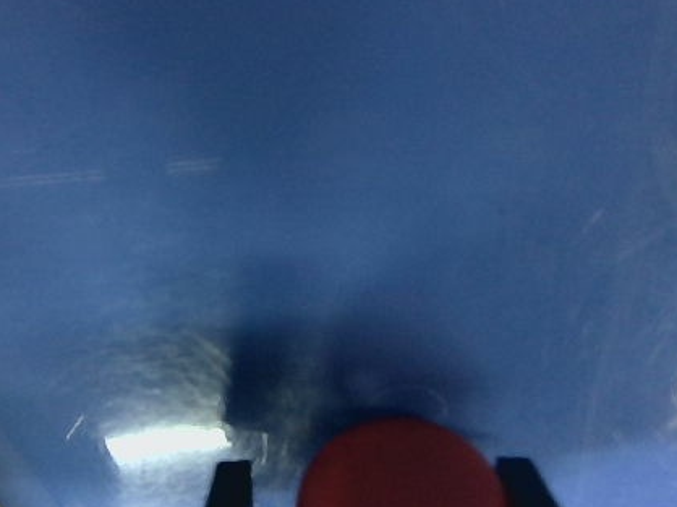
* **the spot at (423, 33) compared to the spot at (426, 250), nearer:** spot at (423, 33)
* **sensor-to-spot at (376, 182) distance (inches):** 4.4
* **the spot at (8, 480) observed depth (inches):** 6.1
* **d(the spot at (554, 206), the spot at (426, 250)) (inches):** 0.8
